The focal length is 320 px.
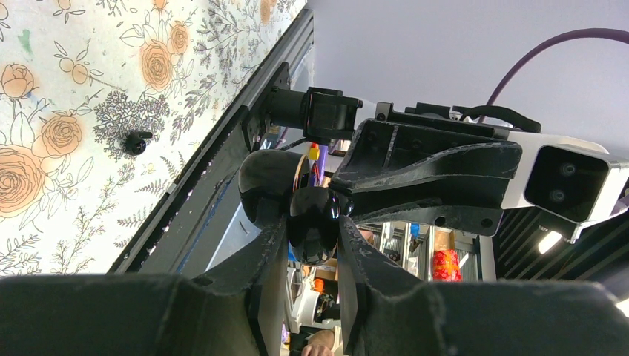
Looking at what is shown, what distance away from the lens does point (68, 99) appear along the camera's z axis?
0.681 ft

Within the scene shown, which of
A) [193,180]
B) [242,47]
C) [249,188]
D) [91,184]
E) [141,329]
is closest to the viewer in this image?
[141,329]

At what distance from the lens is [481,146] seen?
190 mm

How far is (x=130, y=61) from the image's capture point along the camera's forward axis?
251mm

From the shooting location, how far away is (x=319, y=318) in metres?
1.101

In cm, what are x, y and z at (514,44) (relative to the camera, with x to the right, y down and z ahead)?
(42.4, -29.3, 67.4)

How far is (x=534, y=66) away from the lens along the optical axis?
0.695 metres

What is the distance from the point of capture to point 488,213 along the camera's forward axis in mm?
207

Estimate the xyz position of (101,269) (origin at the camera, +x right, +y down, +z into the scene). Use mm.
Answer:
(-177, 73, 260)

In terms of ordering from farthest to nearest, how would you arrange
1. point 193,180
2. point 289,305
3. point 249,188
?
point 289,305
point 193,180
point 249,188

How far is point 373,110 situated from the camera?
0.503 m

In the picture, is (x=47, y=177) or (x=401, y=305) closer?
(x=401, y=305)

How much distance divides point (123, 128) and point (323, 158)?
2.715 ft

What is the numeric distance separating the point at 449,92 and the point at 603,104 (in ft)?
1.086

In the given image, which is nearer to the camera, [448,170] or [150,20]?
[448,170]

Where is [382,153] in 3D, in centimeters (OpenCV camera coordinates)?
(4.3, -1.8, 20.6)

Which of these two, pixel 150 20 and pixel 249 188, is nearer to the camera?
pixel 249 188

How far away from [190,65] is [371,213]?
0.259 m

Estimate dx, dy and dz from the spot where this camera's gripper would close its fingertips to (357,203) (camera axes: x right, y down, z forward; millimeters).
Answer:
(25, -7, 26)

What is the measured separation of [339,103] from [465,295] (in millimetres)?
474

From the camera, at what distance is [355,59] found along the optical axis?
2.601ft

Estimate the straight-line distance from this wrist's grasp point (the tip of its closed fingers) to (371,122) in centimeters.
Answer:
9.9

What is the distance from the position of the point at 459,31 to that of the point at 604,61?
0.985ft

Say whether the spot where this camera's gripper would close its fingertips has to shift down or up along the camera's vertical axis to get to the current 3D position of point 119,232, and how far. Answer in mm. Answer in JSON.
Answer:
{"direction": "down", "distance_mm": 25}

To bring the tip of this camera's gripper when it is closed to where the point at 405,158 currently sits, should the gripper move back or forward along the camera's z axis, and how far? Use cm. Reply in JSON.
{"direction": "forward", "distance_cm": 5.7}

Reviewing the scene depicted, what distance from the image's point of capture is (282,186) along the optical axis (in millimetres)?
133

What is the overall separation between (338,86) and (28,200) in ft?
2.489
